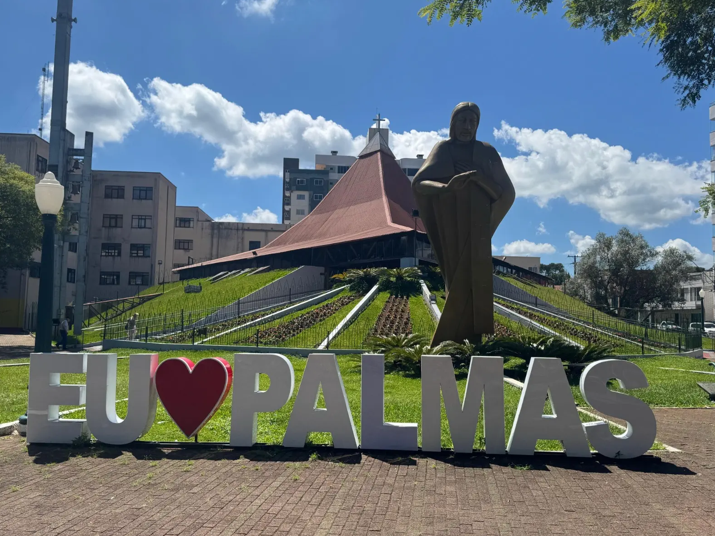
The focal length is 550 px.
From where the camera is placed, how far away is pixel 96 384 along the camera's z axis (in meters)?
6.60

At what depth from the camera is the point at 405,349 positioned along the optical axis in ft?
41.3

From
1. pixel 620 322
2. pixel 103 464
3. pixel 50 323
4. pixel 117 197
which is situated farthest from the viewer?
pixel 117 197

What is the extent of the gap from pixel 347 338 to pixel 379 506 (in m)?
12.6

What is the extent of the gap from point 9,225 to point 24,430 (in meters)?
19.1

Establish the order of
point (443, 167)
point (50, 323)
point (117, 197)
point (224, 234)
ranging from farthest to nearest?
1. point (224, 234)
2. point (117, 197)
3. point (443, 167)
4. point (50, 323)

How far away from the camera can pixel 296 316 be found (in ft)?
69.5

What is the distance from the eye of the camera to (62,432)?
667cm

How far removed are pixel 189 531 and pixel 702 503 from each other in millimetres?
4262

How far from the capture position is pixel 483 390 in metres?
6.26

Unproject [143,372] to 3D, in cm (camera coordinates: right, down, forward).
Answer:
(-252, 123, 654)

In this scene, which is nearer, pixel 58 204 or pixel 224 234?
pixel 58 204

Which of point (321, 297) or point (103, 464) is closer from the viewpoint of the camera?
point (103, 464)

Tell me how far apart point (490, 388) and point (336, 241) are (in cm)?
2568

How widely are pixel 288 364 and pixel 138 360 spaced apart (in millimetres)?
1840

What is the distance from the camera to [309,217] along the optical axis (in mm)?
39922

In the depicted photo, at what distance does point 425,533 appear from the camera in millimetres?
4107

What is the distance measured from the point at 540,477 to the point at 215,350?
13177 mm

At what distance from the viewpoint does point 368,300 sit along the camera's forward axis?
73.0ft

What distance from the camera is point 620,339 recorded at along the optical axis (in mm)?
19180

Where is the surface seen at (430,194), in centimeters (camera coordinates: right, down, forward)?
(157, -157, 1188)

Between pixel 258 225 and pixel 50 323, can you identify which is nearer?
pixel 50 323

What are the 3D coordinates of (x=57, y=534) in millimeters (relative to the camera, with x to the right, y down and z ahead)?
(-2183, 1946, 4040)
